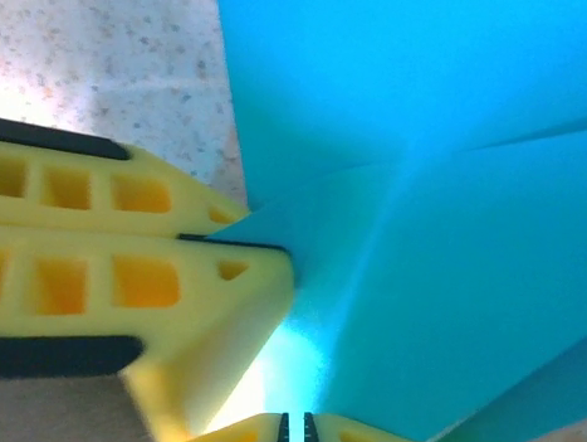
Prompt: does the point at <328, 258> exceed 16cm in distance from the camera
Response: No

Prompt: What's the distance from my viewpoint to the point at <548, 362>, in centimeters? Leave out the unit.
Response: 6.6

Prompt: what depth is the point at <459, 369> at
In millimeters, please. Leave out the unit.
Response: 74

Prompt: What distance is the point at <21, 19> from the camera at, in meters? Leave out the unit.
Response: 0.169

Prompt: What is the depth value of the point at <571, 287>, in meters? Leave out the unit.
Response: 0.061

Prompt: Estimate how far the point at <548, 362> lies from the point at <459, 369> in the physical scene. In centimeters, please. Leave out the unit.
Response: 1.3

